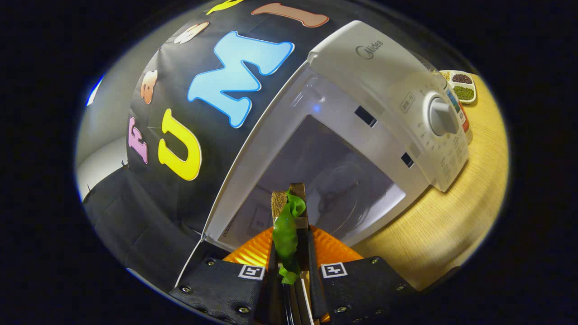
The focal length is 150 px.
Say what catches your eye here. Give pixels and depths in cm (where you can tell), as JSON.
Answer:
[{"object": "light wooden table", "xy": [452, 217]}, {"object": "white microwave", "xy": [384, 67]}, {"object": "round knob", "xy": [440, 116]}, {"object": "glass turntable", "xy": [345, 194]}, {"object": "sandwich", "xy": [286, 235], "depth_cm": 9.6}, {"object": "labelled container", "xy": [462, 115]}]

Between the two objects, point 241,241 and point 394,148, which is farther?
point 241,241

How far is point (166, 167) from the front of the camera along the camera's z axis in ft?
1.804

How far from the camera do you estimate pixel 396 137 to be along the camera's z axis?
0.103 metres

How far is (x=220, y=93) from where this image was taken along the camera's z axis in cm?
39.9

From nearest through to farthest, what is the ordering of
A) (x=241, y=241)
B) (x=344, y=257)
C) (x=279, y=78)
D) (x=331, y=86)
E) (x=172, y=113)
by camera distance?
1. (x=344, y=257)
2. (x=331, y=86)
3. (x=241, y=241)
4. (x=279, y=78)
5. (x=172, y=113)

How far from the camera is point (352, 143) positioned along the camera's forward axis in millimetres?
117

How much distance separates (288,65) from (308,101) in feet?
1.163

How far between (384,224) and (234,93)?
1.705ft

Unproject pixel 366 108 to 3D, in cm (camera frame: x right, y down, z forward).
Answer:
(5.9, -4.8, 9.6)

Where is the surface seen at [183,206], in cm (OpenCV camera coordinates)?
(-57.6, 26.6, 62.4)

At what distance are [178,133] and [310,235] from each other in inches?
25.03

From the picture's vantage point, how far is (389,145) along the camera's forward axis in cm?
11.0

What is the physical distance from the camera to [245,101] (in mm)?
410

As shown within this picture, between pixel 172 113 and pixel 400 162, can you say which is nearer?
pixel 400 162

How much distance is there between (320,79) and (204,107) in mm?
488

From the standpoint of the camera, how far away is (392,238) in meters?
0.142

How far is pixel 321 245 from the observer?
0.308ft
